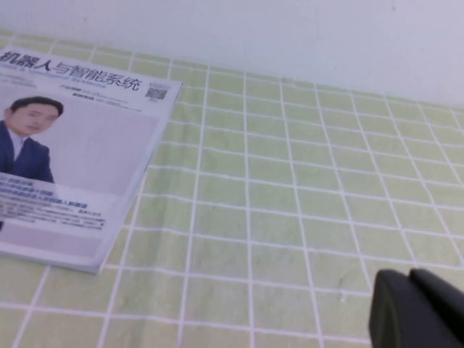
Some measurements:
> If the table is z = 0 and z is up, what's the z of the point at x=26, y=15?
~0.019 meters
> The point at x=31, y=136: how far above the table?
~0.000 meters
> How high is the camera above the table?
~0.266 meters
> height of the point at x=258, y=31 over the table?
~0.054 meters
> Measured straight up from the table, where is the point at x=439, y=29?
~0.100 meters
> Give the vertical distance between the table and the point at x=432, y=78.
~0.035 meters
